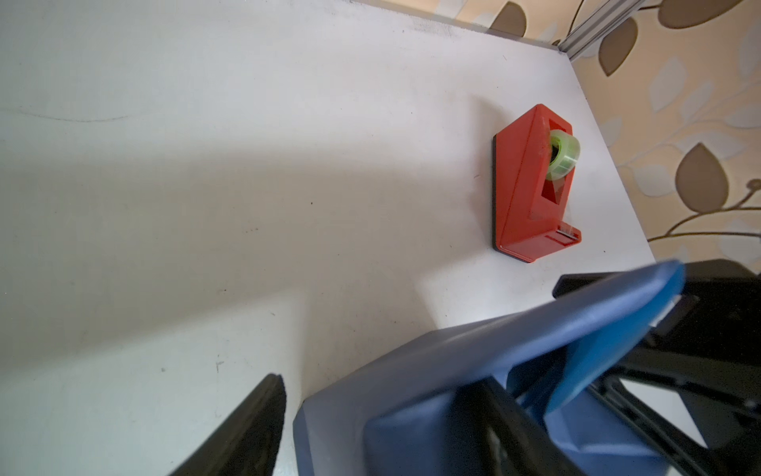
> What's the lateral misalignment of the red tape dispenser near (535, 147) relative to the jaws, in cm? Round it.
17 to the right
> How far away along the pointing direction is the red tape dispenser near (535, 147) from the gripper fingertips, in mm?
233
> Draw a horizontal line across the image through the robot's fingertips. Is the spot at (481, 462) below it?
yes
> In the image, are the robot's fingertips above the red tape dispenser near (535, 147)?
no
